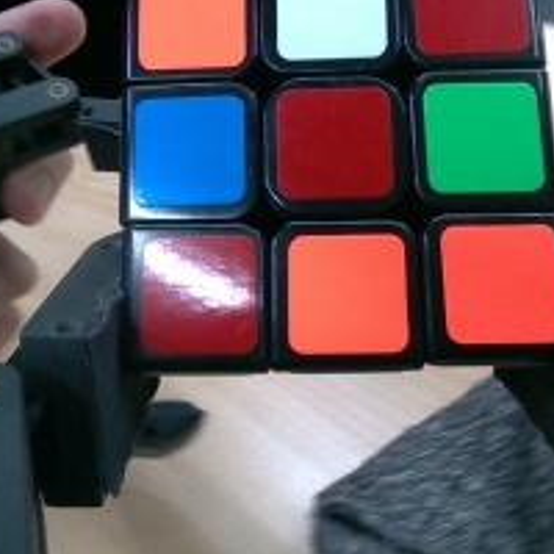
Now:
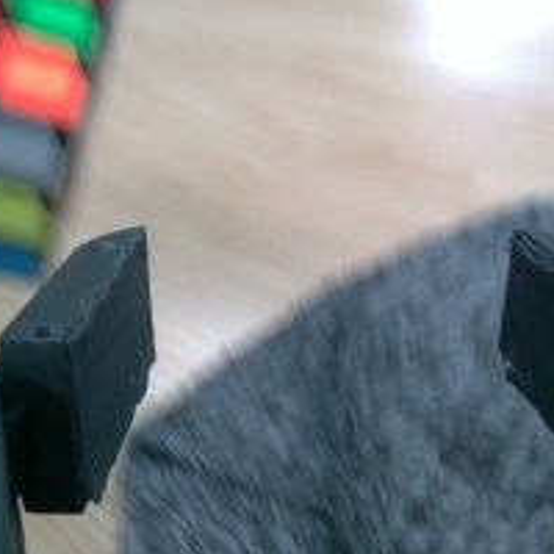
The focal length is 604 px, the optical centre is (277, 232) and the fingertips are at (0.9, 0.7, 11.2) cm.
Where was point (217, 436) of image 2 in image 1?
[406, 510]
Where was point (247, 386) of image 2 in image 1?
[434, 464]
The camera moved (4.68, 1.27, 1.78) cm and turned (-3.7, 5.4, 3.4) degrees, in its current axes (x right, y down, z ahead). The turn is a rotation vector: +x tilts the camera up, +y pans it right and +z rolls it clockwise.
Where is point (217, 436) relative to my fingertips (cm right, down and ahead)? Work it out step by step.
In image 1: (406, 510)
Lens distortion: small
Corrected for the turn = (406, 510) rotated by (3.7, -5.4, -3.4) degrees = (359, 454)
Shift in x = 359 − 217 = 142 px
Pixels from centre = 359 − 277 = 82 px
Depth = (focal length × move right − pixels from centre × move ahead) / shift = (604 × 4.68 − 82 × 1.78) / 142 = (2826.72 − 145.96) / 142 = 2680.76 / 142 = 18.9 cm
Right of the camera = (x − centre x) × depth / focal length = (217 − 277) × 18.9 / 604 = -1.9 cm
Down from the camera = (y − centre y) × depth / focal length = (436 − 232) × 18.9 / 604 = 6.4 cm
Offset = (right, down, depth) − fingertips = (-1.9, 6.4, 18.9) − (0.9, 0.7, 11.2) = (-2.8, 5.7, 7.7) cm
Between the fingers? no
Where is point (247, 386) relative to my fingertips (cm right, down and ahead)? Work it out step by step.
In image 1: (434, 464)
Lens distortion: small
Corrected for the turn = (434, 464) rotated by (3.7, -5.4, -3.4) degrees = (384, 409)
Shift in x = 384 − 247 = 137 px
Pixels from centre = 384 − 277 = 107 px
Depth = (focal length × move right − pixels from centre × move ahead) / shift = (604 × 4.68 − 107 × 1.78) / 137 = (2826.72 − 190.46) / 137 = 2636.26 / 137 = 19.2 cm
Right of the camera = (x − centre x) × depth / focal length = (247 − 277) × 19.2 / 604 = -1.0 cm
Down from the camera = (y − centre y) × depth / focal length = (386 − 232) × 19.2 / 604 = 4.9 cm
Offset = (right, down, depth) − fingertips = (-1.0, 4.9, 19.2) − (0.9, 0.7, 11.2) = (-1.9, 4.2, 8.0) cm
Between the fingers? no
